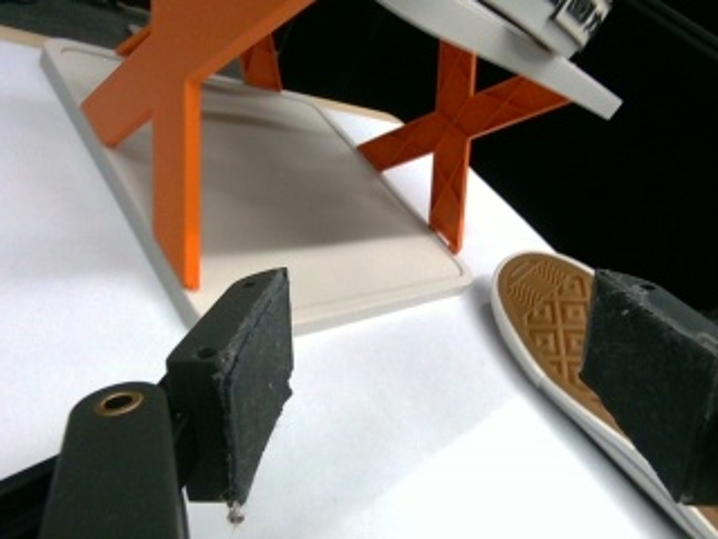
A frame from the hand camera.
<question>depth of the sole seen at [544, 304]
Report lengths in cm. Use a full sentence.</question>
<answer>The sole seen at [544, 304] has a depth from the camera of 34.9 centimetres.</answer>
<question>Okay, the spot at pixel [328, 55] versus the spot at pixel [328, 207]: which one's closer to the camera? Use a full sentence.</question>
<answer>Checking the spot at pixel [328, 55] against the spot at pixel [328, 207], the one with less depth is the spot at pixel [328, 207].</answer>
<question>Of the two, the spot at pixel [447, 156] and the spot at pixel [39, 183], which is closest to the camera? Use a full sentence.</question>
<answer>Depth-wise, of the spot at pixel [447, 156] and the spot at pixel [39, 183], the nearer is the spot at pixel [39, 183].</answer>
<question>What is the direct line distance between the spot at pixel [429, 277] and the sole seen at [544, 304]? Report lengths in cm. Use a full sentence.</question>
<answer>The actual distance between the spot at pixel [429, 277] and the sole seen at [544, 304] is close to 8.6 centimetres.</answer>
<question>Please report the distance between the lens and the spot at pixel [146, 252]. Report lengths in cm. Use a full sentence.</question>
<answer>Along the camera's viewing axis, the spot at pixel [146, 252] is 25.0 centimetres out.</answer>
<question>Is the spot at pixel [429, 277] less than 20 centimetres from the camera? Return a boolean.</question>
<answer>False</answer>
